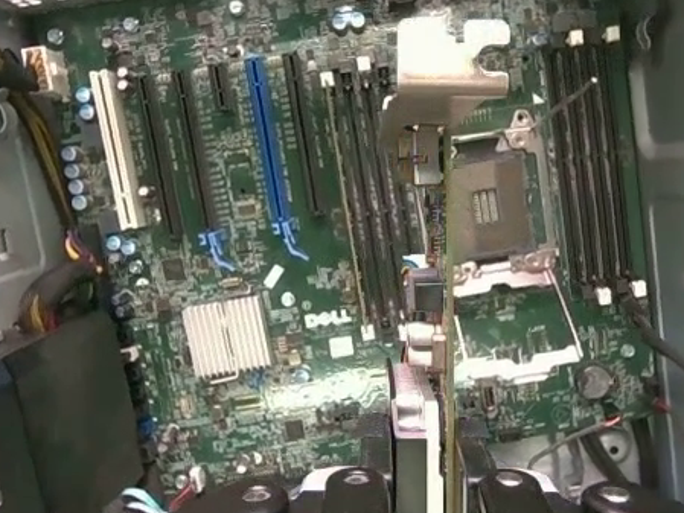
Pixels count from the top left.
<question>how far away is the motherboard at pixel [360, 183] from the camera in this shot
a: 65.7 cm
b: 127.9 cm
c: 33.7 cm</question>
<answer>c: 33.7 cm</answer>
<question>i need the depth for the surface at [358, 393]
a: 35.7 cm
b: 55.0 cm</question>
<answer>a: 35.7 cm</answer>
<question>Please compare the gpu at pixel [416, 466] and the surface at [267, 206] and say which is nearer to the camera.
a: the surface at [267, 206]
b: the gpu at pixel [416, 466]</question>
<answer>b: the gpu at pixel [416, 466]</answer>
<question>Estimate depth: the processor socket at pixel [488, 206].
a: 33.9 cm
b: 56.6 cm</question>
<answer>a: 33.9 cm</answer>
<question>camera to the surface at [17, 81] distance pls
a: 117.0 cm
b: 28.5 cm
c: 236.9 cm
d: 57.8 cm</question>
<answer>b: 28.5 cm</answer>
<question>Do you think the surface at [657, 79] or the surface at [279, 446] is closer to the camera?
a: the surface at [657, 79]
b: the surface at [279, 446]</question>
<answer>a: the surface at [657, 79]</answer>
